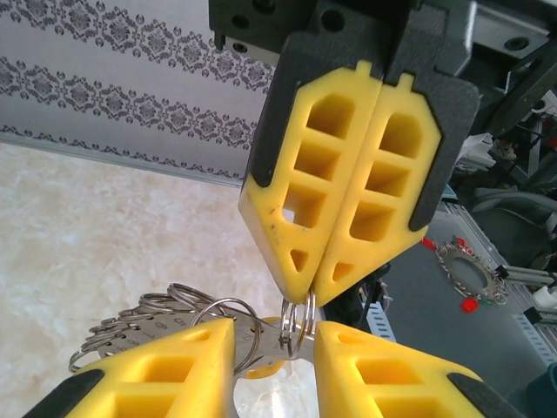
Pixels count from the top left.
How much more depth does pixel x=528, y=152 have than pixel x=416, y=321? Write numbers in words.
two thousand eight hundred twenty-three millimetres
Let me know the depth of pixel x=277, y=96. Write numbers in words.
eighty-five millimetres
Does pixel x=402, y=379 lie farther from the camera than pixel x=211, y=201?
no
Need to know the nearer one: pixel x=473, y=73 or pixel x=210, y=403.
pixel x=210, y=403
